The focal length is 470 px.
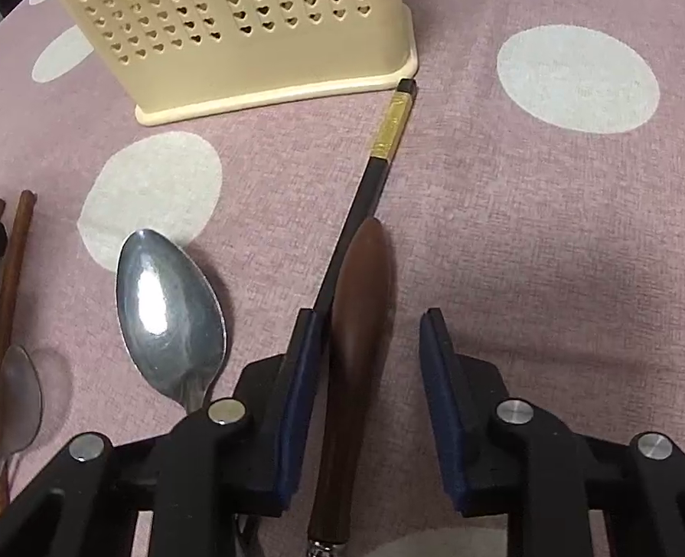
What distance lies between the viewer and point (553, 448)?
0.215 ft

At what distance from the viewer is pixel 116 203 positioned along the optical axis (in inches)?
7.20

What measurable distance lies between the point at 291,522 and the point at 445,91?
16.0 centimetres

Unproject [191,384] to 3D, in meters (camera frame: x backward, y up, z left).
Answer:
(-0.137, -0.033, 0.046)

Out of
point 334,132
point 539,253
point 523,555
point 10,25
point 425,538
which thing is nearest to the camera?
point 523,555

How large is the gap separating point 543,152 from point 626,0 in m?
0.12

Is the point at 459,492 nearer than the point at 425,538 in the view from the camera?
Yes

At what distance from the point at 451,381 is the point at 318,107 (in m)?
0.13

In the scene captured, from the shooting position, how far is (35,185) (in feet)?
0.67

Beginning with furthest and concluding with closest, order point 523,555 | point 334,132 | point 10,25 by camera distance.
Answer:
1. point 10,25
2. point 334,132
3. point 523,555

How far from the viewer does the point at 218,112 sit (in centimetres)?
19.0

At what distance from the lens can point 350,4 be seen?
144mm

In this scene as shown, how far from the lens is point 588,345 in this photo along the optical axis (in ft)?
0.40

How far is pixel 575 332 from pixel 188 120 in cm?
17.7

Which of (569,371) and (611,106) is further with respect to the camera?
(611,106)

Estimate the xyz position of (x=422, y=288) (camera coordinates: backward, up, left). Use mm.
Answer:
(-140, -3, -24)

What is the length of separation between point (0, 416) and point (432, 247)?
0.18 m

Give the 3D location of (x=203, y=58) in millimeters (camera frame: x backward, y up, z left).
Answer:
(-167, 86, 57)

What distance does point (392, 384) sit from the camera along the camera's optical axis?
130 mm

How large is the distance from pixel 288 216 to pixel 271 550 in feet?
0.36

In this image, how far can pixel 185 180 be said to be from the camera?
179 mm

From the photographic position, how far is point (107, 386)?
148mm

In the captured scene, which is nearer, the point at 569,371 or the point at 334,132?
the point at 569,371
